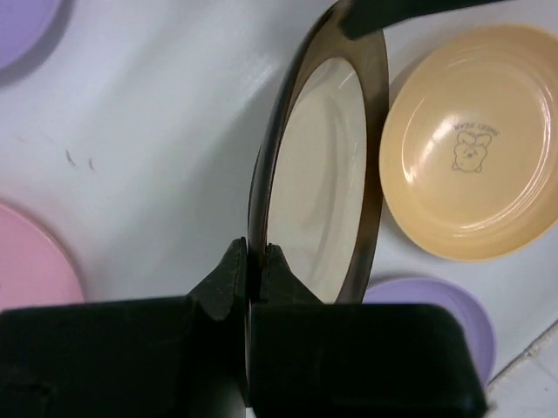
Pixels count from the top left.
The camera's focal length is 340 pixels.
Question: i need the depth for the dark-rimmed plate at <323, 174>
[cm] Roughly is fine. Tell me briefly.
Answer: The dark-rimmed plate at <323, 174> appears at a camera distance of 23 centimeters.

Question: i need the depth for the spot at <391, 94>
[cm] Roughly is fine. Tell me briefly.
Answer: The spot at <391, 94> appears at a camera distance of 29 centimeters.

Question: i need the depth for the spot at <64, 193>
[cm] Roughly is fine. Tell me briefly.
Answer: The spot at <64, 193> appears at a camera distance of 28 centimeters.

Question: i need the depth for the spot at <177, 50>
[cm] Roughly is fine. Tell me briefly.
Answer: The spot at <177, 50> appears at a camera distance of 26 centimeters.

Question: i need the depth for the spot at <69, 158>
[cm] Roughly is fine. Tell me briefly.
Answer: The spot at <69, 158> appears at a camera distance of 28 centimeters.

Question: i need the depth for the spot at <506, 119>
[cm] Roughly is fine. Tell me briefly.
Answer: The spot at <506, 119> appears at a camera distance of 30 centimeters.

